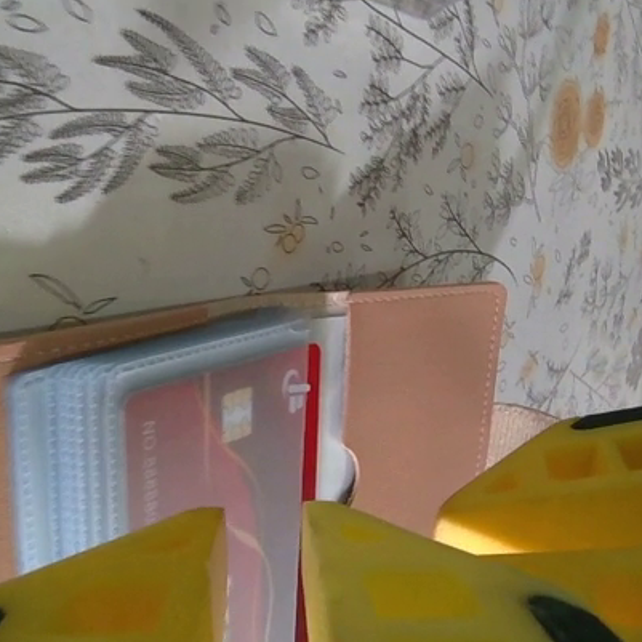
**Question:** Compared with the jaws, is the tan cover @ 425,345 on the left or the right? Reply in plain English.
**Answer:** In the photo, the tan cover is found to the right of the gripper.

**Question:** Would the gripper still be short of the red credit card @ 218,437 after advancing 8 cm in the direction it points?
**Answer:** no

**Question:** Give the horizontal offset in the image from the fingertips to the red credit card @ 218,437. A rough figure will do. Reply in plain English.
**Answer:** The arm's lateral step to align the jaws with the red credit card @ 218,437 is 1 cm to the left.

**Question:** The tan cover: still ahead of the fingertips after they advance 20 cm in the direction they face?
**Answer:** no

